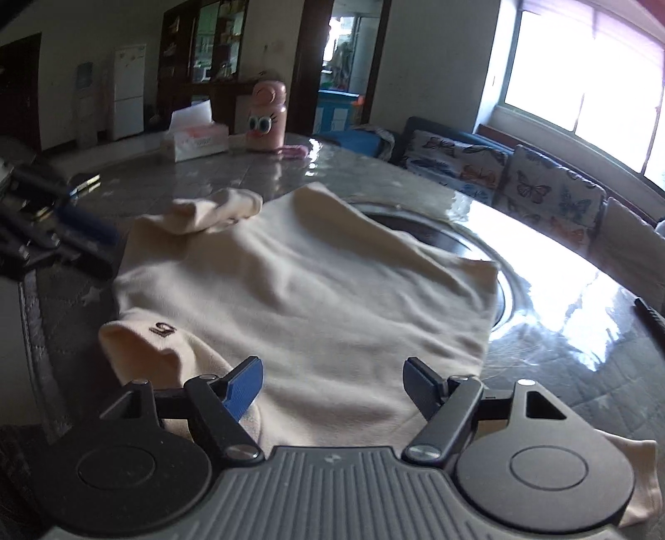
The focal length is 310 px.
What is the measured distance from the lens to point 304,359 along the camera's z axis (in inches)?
7.86

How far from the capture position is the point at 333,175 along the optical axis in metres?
0.528

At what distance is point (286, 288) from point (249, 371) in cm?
14.2

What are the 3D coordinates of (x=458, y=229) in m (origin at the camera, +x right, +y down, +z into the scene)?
(0.190, -0.087, 0.433)

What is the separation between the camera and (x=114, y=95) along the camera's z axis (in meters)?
2.847

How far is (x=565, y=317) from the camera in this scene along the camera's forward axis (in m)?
0.296

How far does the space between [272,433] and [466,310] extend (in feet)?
0.694

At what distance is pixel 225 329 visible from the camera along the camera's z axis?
0.206 metres

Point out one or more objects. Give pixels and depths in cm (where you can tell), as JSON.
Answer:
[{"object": "small dark logo", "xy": [163, 330], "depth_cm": 15.0}, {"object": "cream shirt", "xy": [299, 291], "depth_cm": 25.8}, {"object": "round glass disc", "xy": [454, 236]}, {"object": "cushioned sofa", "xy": [540, 187], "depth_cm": 136.8}, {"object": "tissue box", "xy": [195, 139], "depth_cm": 50.7}]

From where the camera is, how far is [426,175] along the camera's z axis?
5.187 ft

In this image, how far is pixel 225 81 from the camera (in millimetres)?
2207

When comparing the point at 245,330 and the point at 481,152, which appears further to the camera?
the point at 481,152

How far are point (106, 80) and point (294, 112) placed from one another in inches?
125.60

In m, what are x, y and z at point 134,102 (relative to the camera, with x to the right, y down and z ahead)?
(-2.822, -2.641, 3.145)

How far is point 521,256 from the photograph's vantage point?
40.3cm

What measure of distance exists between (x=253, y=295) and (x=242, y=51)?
349.5cm

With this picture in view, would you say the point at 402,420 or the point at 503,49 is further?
the point at 503,49

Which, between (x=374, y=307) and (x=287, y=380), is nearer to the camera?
(x=287, y=380)
